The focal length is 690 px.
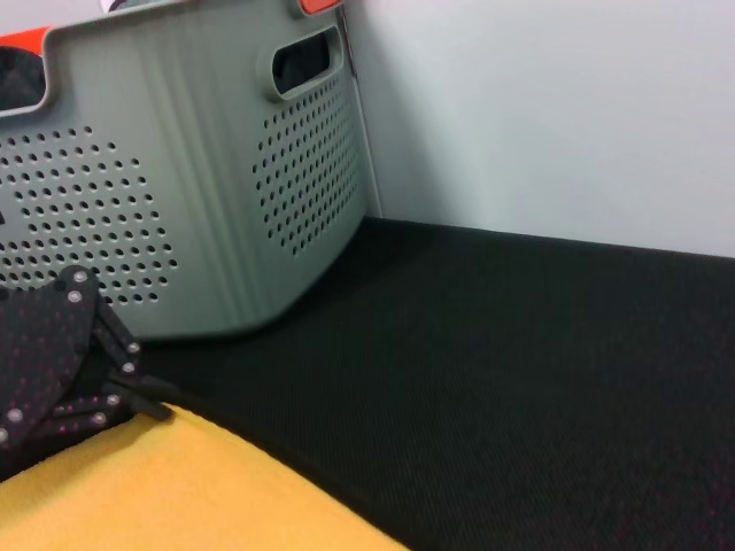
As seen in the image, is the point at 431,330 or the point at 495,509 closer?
the point at 495,509

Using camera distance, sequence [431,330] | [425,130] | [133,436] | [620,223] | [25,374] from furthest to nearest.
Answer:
[425,130] > [620,223] > [431,330] > [133,436] > [25,374]

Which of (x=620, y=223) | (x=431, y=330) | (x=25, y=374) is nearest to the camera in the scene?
(x=25, y=374)

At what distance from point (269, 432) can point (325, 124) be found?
0.759ft

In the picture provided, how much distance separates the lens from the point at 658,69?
1.290ft

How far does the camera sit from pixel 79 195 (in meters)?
0.388

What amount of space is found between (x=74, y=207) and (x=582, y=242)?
12.52 inches

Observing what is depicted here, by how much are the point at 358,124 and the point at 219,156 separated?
19.7cm

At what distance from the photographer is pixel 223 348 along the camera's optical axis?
418 millimetres

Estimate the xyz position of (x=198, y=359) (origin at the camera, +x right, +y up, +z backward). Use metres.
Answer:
(-0.105, -0.049, -0.411)

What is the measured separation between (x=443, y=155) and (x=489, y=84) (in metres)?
0.068

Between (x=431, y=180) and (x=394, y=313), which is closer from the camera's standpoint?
(x=394, y=313)

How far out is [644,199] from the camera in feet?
1.422

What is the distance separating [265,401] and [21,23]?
0.599 meters

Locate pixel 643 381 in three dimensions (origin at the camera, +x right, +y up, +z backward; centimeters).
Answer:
(12.2, -4.7, -31.9)

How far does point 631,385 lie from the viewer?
1.044 feet

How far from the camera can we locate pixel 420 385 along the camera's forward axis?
1.134 feet

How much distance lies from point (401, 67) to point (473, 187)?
0.101 m

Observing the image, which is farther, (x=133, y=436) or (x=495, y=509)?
(x=133, y=436)

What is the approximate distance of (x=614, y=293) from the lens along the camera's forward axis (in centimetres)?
40.1

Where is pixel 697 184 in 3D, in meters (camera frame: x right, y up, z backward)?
(0.188, 0.055, -0.410)

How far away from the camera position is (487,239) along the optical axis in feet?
1.653

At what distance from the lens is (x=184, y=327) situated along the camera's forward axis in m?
0.423
